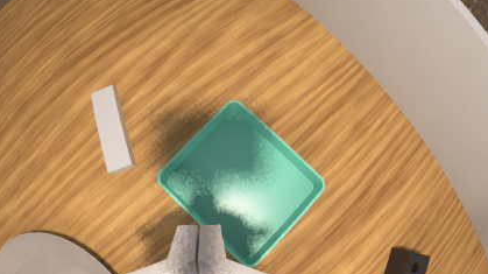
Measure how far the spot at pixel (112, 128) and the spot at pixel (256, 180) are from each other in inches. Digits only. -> 7.1
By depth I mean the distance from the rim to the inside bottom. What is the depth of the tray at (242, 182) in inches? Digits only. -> 1.3
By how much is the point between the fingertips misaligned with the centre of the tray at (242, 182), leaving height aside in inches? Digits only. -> 1.9
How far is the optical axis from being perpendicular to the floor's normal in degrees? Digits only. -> 76
